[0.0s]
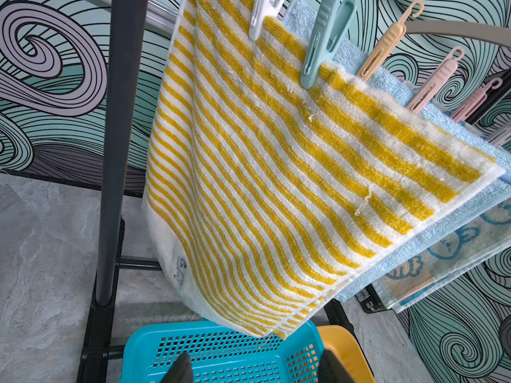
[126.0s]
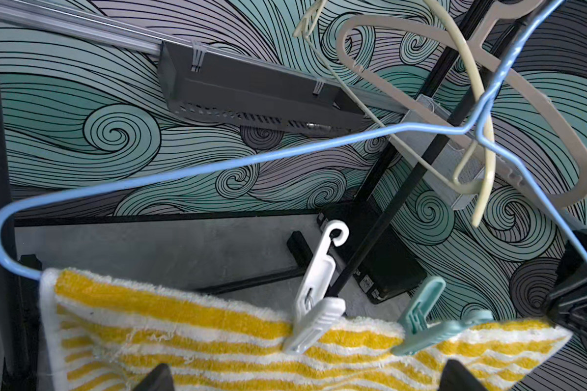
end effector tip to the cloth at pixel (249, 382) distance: 10 centimeters
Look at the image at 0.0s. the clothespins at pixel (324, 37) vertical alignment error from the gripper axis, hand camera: up by 12 centimeters
